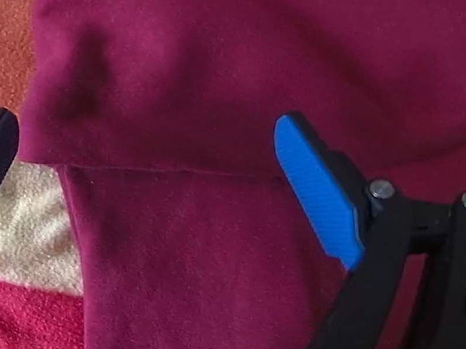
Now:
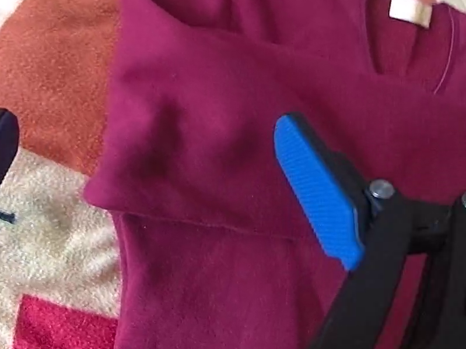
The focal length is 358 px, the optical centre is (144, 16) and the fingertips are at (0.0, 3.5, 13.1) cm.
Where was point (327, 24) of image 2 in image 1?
out of view
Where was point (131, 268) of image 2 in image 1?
[81, 233]
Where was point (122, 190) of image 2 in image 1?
[47, 137]
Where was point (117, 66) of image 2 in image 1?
[37, 3]
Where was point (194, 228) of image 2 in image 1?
[148, 175]
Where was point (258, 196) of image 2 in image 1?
[221, 126]
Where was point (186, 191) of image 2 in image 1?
[126, 129]
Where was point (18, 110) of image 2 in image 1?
out of view
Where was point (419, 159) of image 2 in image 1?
[425, 61]
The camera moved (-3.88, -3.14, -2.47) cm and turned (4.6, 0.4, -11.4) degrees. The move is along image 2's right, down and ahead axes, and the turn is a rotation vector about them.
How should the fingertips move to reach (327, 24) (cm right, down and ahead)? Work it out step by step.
Match in image 1: out of view, so can't triangulate
Depth ≈ 23.6 cm
Right of the camera ≈ 13.3 cm
Down from the camera ≈ 0.6 cm
From the fingertips = (right, down, depth) - fingertips = (13.3, 0.6, 23.6) - (0.0, 3.5, 13.1) = (13.3, -2.9, 10.5) cm
Between the fingers? no
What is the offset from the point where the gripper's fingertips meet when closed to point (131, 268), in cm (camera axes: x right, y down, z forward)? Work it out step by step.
Match in image 1: (81, 233)
Lens distortion: too large to triangulate
Depth ≈ 14.6 cm
Right of the camera ≈ -0.7 cm
Down from the camera ≈ 12.6 cm
From the fingertips = (right, down, depth) - fingertips = (-0.7, 12.6, 14.6) - (0.0, 3.5, 13.1) = (-0.7, 9.1, 1.5) cm
Between the fingers? no
